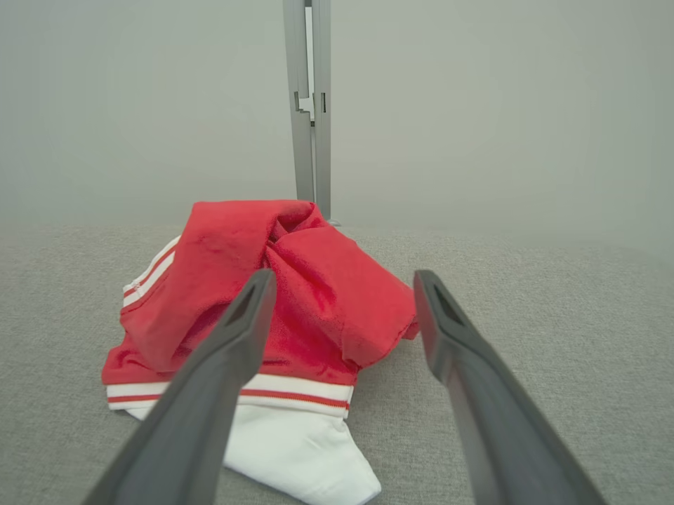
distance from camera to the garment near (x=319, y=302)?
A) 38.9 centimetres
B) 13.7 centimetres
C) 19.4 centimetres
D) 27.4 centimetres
C
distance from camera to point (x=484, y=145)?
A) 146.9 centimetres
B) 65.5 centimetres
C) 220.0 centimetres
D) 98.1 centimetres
B
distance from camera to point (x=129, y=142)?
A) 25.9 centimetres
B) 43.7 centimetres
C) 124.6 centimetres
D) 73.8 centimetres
D
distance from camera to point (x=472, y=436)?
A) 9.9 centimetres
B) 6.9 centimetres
B
